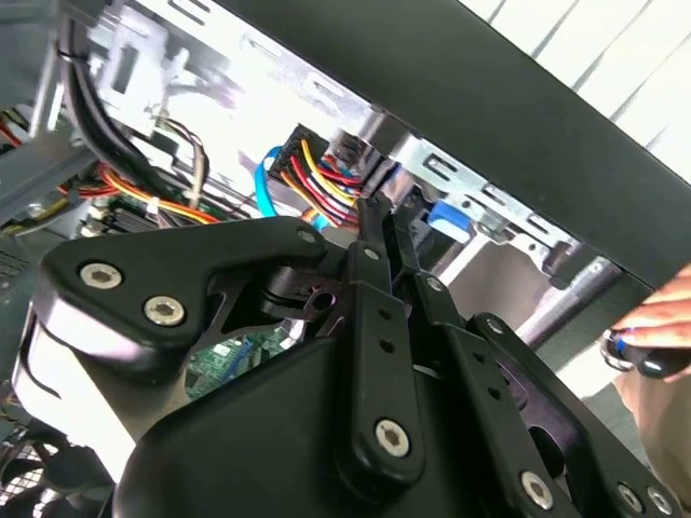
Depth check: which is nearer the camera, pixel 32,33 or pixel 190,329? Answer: pixel 190,329
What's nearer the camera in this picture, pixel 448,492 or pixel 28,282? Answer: pixel 448,492
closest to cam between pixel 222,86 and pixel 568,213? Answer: pixel 568,213
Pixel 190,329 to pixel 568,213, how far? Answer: 13 cm
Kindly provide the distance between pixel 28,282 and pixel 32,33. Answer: 17 cm
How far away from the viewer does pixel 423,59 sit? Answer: 13 cm
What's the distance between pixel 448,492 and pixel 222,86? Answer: 29 cm
